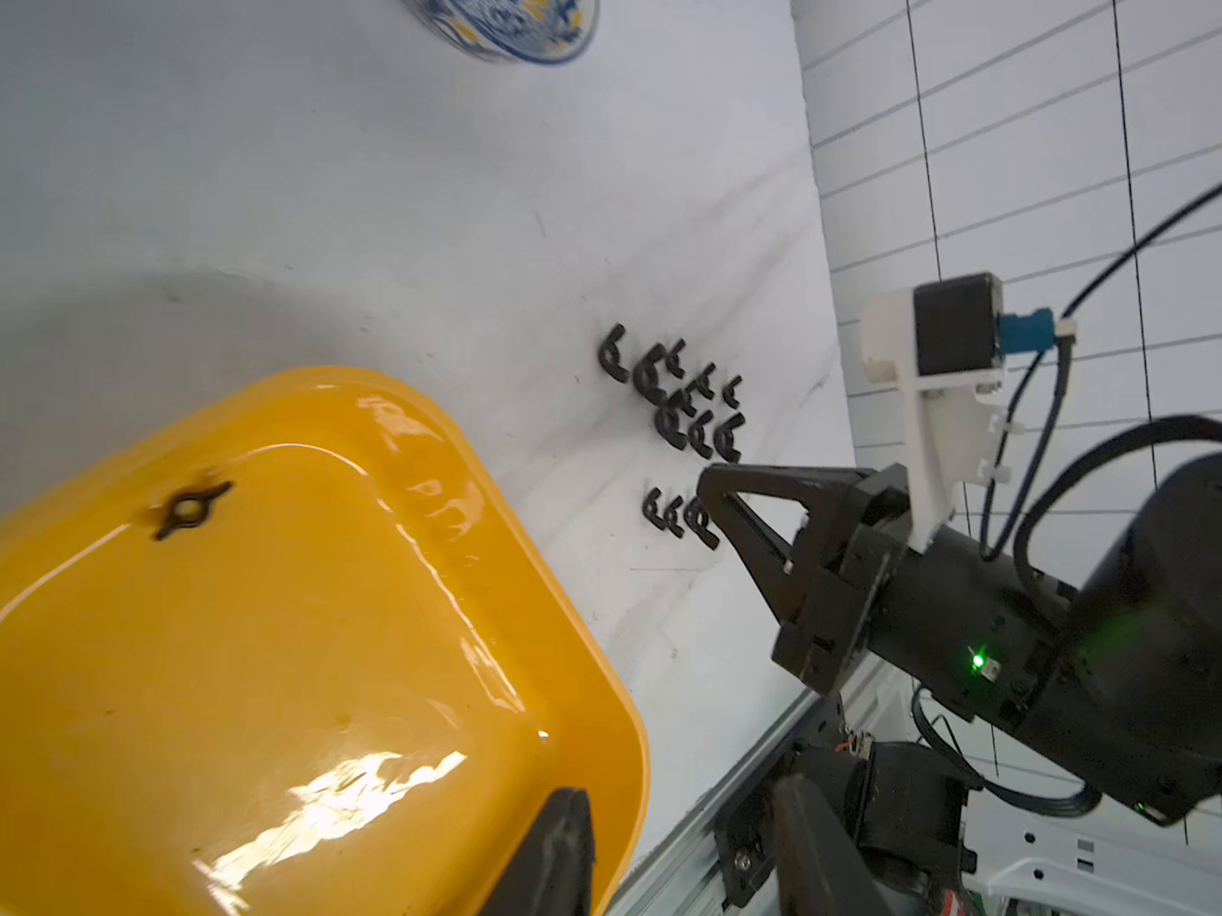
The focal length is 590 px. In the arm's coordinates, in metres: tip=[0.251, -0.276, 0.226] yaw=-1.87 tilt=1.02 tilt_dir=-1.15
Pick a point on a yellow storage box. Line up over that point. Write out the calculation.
Yellow storage box: at (70, 747)
Spot straight below the gripper: (245, 660)
Gap right in the image ≈ -0.045 m
Gap up in the image ≈ -0.019 m
Image right, in the arm's axes = (cos(yaw), sin(yaw)) = (cos(-1.87), sin(-1.87)) = (-0.295, -0.956)
Image up, in the arm's axes = (-sin(yaw), cos(yaw)) = (0.956, -0.295)
Move = gap right × image right + gap up × image up = -0.045 × (-0.295, -0.956) + (-0.019) × (0.956, -0.295) = (-0.005, 0.049) m
Target = tip + move = (0.251, -0.276) + (-0.005, 0.049) = (0.246, -0.227) m
Distance to move = √((-0.005)² + 0.049²) = 0.049 m
Already lined up (within 0.02 m)? 0.049 ≥ 0.02, so no
